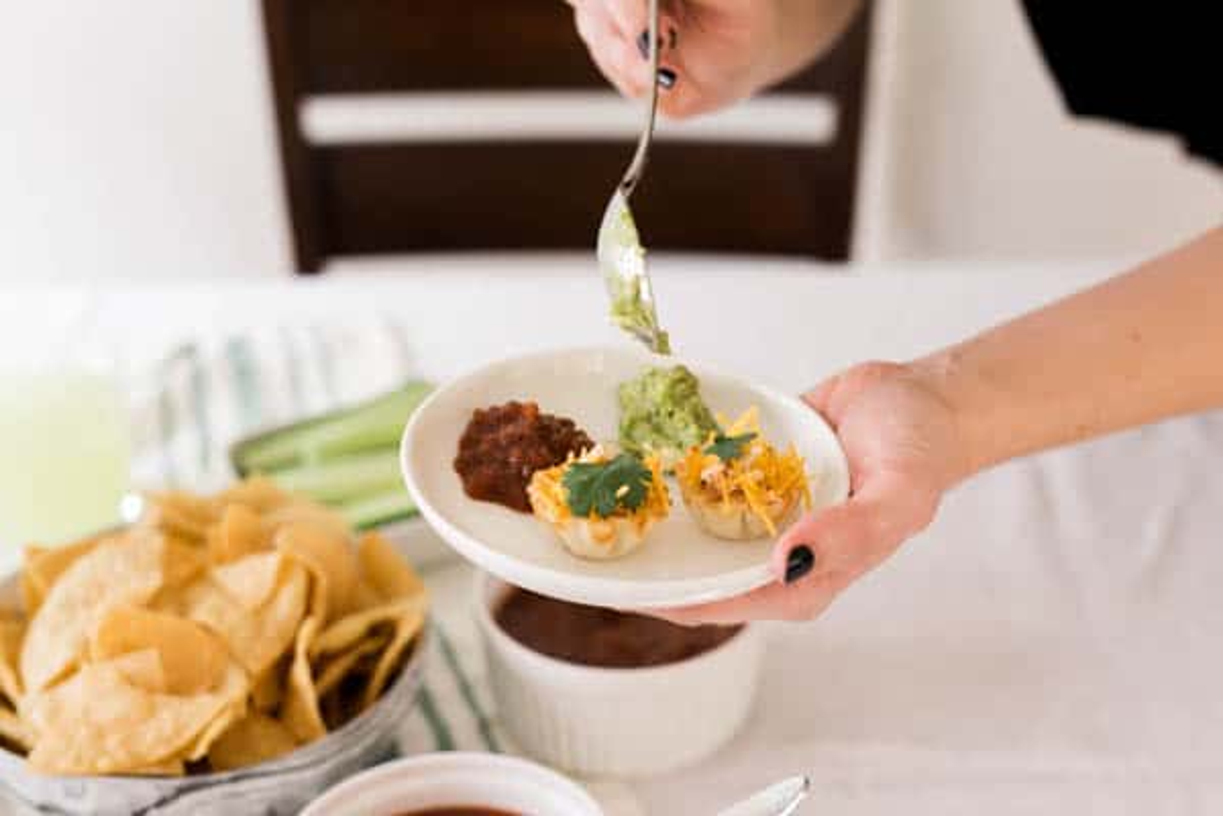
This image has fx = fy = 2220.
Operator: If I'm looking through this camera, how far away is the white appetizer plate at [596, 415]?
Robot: ~87.7 cm.
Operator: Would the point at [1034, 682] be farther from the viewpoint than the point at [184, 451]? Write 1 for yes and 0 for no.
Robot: 0
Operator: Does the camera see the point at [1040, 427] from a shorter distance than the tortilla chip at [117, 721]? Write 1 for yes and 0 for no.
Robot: 0
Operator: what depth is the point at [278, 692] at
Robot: ~83.0 cm.
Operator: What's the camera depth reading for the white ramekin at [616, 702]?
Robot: ~83.9 cm.
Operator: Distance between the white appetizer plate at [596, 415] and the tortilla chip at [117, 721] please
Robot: ~22.1 cm.
